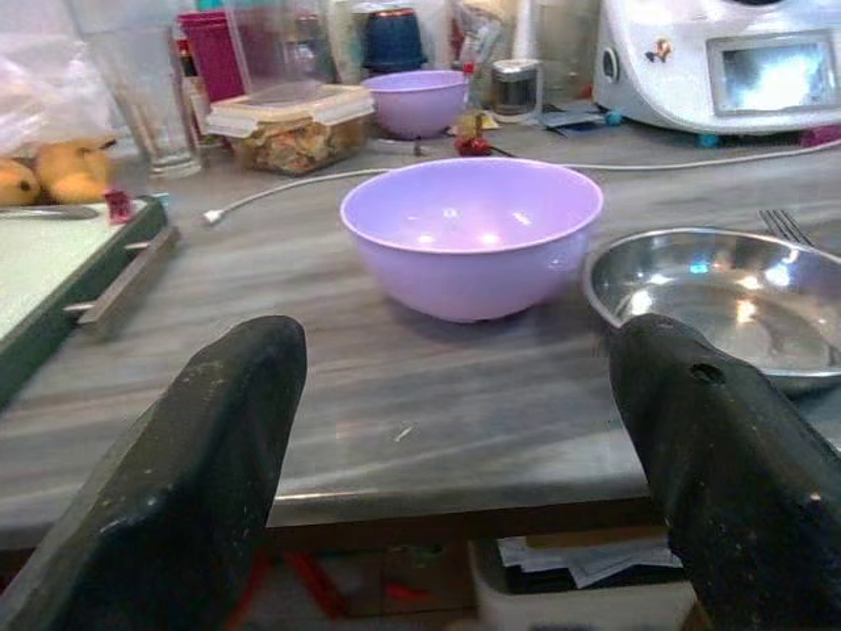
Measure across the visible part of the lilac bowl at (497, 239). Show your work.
True size: about 11.6 cm
Opposite edges: (352, 239), (588, 239)
Apparent size = 588 - 352 = 236 px
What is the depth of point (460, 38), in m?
0.719
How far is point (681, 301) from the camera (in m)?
0.293
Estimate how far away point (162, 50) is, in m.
0.549
